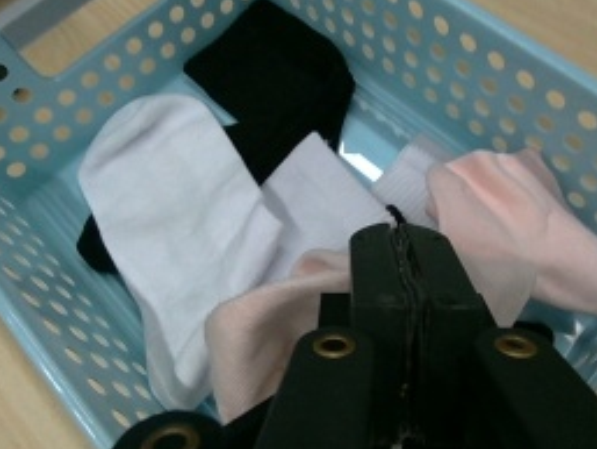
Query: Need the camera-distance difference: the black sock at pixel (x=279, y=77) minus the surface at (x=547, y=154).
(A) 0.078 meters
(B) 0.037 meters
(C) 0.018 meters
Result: (A) 0.078 meters
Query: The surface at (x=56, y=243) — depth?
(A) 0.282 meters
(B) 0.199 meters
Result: (A) 0.282 meters
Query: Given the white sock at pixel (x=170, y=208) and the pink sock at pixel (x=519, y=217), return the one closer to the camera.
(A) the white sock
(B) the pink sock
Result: (B) the pink sock
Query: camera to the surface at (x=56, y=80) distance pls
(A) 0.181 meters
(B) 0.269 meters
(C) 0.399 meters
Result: (B) 0.269 meters
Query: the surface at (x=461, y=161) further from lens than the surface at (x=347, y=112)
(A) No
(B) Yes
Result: (A) No
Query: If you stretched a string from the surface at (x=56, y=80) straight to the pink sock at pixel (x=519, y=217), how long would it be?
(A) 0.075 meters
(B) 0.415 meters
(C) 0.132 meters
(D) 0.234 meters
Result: (D) 0.234 meters
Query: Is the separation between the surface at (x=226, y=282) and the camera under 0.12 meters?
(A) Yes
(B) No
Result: (B) No
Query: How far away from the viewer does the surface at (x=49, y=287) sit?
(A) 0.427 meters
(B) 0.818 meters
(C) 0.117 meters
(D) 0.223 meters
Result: (D) 0.223 meters
